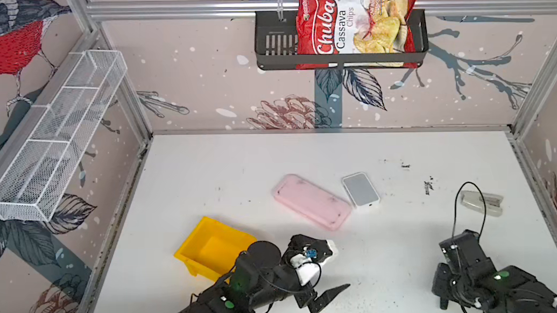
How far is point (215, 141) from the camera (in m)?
1.221
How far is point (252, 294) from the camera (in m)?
0.624
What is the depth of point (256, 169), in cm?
113.7
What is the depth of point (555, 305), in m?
0.546
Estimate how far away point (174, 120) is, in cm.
124.2
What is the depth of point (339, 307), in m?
0.881
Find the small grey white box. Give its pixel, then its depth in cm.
(361, 192), 106.2 cm
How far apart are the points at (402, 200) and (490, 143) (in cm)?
38.9
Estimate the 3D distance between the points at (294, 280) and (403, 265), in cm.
36.1
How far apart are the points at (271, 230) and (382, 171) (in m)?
0.358
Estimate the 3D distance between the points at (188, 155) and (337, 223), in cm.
52.0
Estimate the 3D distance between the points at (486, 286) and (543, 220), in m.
0.527
